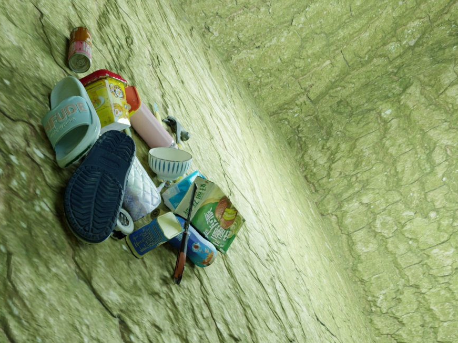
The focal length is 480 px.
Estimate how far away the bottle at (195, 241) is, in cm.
112.4
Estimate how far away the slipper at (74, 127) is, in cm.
94.7
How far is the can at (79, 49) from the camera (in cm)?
122.6
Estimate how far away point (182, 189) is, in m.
1.239
